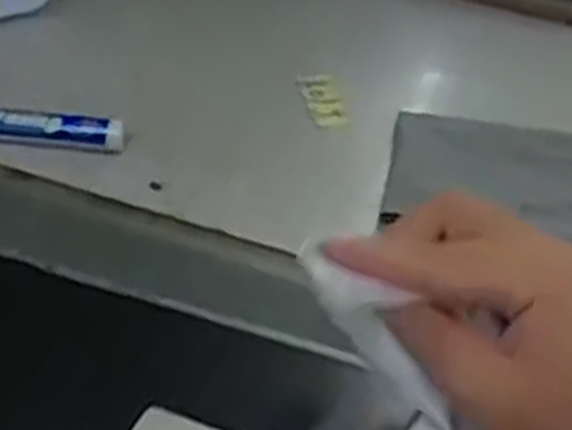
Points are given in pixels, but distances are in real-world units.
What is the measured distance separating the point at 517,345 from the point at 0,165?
0.293 meters

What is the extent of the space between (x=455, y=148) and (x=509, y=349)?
245 mm

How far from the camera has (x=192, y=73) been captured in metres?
0.822

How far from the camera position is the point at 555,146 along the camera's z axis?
0.561m

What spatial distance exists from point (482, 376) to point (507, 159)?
0.761 feet

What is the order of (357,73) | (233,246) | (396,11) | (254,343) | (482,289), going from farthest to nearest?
(357,73) → (396,11) → (233,246) → (254,343) → (482,289)

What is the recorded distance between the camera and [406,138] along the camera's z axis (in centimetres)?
56.0

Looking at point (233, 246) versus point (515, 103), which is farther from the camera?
point (515, 103)

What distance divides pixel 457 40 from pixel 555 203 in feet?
0.907

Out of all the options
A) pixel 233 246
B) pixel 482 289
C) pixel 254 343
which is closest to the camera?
pixel 482 289

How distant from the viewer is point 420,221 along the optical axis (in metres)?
0.365

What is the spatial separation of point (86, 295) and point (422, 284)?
16.1 cm

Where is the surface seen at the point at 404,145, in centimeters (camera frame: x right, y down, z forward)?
(6.5, -3.8, 55.3)

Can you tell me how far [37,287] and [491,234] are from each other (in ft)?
0.677

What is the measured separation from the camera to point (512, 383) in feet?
1.127

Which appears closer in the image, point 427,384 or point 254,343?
point 427,384

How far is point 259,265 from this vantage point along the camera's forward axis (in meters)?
0.468

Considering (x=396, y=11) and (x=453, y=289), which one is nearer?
(x=453, y=289)

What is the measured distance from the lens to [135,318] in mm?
445

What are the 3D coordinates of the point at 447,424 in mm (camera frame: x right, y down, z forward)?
(58, 75, 364)

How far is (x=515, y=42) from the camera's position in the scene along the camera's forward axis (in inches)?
29.65

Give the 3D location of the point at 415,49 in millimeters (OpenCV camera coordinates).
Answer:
(105, -133, 810)

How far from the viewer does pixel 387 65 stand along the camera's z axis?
0.849 meters
